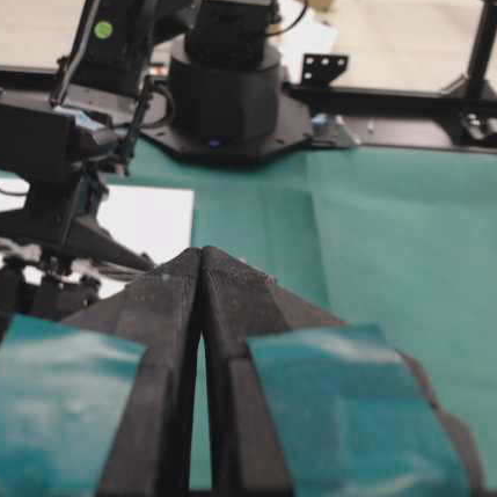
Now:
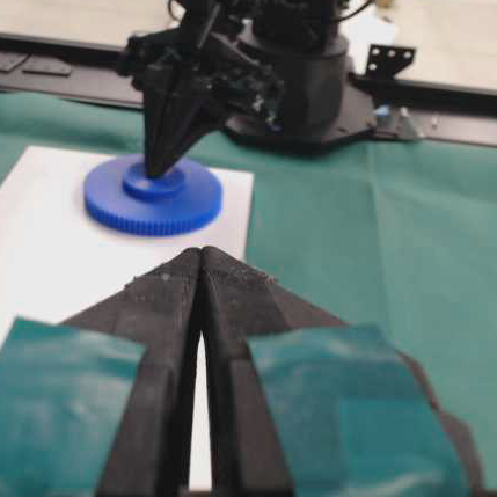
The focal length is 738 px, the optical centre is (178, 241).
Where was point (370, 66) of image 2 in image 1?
[305, 75]
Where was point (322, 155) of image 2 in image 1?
[261, 168]
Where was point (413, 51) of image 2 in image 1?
[346, 58]
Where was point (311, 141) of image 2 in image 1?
[249, 155]
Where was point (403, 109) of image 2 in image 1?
[338, 117]
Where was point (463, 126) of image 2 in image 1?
[399, 130]
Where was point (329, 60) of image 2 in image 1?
[263, 73]
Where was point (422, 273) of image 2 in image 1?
[364, 281]
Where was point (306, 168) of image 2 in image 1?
[246, 182]
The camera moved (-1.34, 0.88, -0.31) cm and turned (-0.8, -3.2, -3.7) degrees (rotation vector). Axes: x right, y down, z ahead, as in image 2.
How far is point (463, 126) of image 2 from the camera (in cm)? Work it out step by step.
In image 1: (399, 130)
Lens distortion: small
Without the rotation = (399, 130) rotated by (0.8, 3.2, 3.7) degrees = (452, 133)
Parallax in x = 452 − 463 = -11 px
Pixels from centre = 452 − 178 = 274 px
Depth = (focal length × move right − pixels from centre × move ahead) / parallax = (738 × (-1.34) − 274 × (-0.31)) / (-11) = (-988.92 − (-84.94)) / (-11) = -903.98 / (-11) = 82.2 cm
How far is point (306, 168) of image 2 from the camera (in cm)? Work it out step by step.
In image 1: (246, 182)
Lens distortion: small
Without the rotation = (246, 182) rotated by (0.8, 3.2, 3.7) degrees = (292, 177)
Parallax in x = 292 − 306 = -14 px
Pixels from centre = 292 − 178 = 114 px
Depth = (focal length × move right − pixels from centre × move ahead) / parallax = (738 × (-1.34) − 114 × (-0.31)) / (-14) = (-988.92 − (-35.34)) / (-14) = -953.58 / (-14) = 68.1 cm
